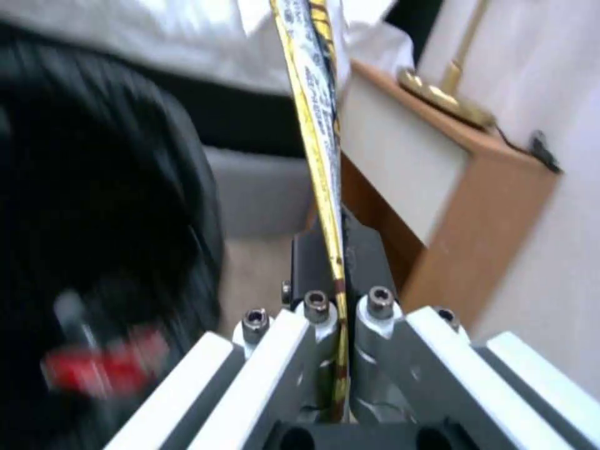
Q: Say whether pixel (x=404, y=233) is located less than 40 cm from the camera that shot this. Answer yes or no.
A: No
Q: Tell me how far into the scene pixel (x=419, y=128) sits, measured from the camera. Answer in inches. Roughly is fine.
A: Approx. 23 in
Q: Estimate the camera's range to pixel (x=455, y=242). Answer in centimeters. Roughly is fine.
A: Approx. 59 cm
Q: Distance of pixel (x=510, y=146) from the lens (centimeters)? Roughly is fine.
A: Approx. 62 cm
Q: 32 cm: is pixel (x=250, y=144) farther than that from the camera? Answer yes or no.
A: Yes
